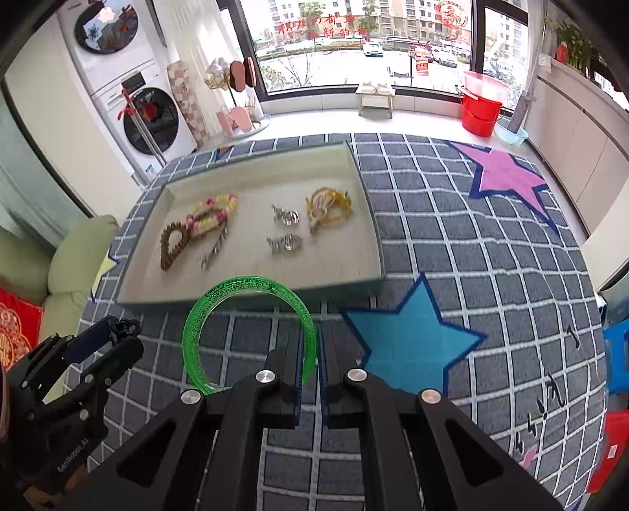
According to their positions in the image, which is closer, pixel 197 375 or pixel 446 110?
pixel 197 375

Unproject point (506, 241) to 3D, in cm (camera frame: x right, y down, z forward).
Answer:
(23.1, -3.1, 20.9)

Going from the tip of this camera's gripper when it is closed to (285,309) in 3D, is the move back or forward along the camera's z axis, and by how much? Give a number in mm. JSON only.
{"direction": "forward", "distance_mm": 88}

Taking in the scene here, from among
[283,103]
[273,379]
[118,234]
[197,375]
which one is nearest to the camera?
[273,379]

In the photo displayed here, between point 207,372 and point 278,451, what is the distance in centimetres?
9.5

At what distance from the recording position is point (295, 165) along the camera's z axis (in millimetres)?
307

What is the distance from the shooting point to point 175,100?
4.081ft

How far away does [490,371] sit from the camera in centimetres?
15.0

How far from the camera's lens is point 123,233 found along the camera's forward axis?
0.336 meters

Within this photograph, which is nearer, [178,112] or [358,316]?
[358,316]

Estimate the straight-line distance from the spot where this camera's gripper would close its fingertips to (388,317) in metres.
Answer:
0.096

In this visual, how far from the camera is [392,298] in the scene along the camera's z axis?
8.07 inches

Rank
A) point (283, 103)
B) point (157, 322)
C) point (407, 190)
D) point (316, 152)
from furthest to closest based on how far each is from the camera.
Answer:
1. point (283, 103)
2. point (316, 152)
3. point (407, 190)
4. point (157, 322)

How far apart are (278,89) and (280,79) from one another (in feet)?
0.333

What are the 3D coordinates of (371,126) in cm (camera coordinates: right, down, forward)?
(43.0, -96.4, 139.7)

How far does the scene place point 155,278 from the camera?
0.263 m

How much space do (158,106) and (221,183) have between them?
153.7 centimetres

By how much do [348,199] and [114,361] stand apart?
26.6 cm

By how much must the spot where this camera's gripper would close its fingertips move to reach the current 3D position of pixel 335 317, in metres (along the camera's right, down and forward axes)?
(0.023, 0.006, 0.076)

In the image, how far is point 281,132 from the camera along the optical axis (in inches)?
59.70

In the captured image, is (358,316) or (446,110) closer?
(358,316)

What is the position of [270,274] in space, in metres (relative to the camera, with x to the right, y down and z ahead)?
(-0.037, 0.006, 0.235)

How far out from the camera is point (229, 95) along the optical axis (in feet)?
4.762

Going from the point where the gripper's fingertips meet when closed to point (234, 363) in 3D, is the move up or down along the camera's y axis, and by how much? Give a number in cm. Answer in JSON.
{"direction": "down", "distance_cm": 4.8}

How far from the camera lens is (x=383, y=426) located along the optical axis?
56mm

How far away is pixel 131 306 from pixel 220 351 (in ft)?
0.406

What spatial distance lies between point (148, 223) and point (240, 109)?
5.138ft
